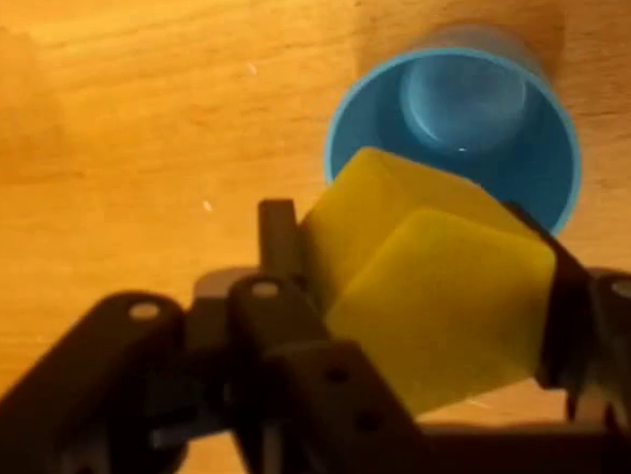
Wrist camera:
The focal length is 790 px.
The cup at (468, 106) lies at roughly 32.2cm from the camera.
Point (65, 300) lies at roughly 44.7cm from the camera.
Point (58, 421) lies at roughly 9.2cm from the camera.
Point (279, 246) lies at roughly 14.4cm from the camera.
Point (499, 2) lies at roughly 31.3cm from the camera.
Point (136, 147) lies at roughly 38.9cm from the camera.
